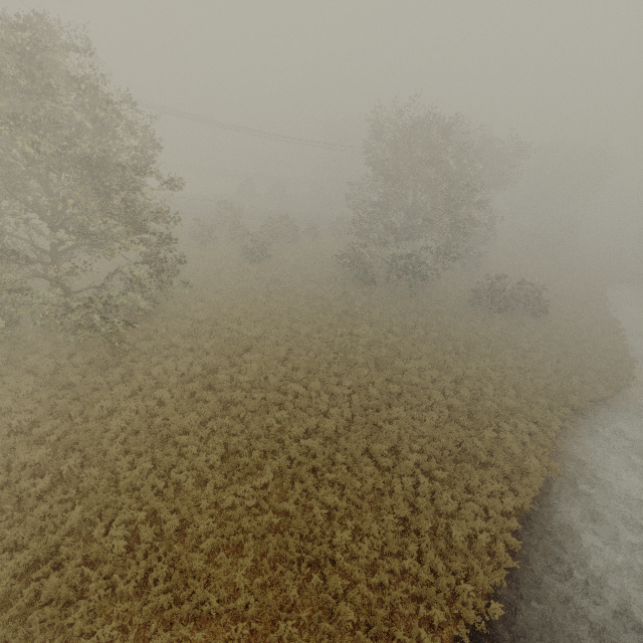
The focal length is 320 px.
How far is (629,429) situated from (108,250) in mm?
30238

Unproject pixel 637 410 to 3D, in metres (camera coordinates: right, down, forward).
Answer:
(20.75, 5.84, 21.11)

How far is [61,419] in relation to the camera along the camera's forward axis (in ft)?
43.4

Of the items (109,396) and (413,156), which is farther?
(413,156)

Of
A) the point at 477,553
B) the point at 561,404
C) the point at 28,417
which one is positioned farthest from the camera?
the point at 561,404

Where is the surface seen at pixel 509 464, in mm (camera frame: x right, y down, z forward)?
(8725, 6631, 14891)

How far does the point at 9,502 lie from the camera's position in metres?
10.2

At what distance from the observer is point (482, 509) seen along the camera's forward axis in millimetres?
13109

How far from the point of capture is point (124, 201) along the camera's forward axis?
1366cm

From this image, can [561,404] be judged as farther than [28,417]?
Yes

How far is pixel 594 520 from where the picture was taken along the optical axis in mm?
13672

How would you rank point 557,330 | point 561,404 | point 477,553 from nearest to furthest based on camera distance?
point 477,553 → point 561,404 → point 557,330

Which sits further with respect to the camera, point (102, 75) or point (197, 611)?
point (102, 75)

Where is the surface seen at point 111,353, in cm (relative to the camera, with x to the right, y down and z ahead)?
(-1115, 168, 1703)

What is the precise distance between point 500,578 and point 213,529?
32.2 feet

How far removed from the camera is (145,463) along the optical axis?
11.9 m

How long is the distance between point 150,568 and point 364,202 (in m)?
30.3

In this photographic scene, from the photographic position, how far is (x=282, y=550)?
1056 cm

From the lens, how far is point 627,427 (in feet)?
63.9
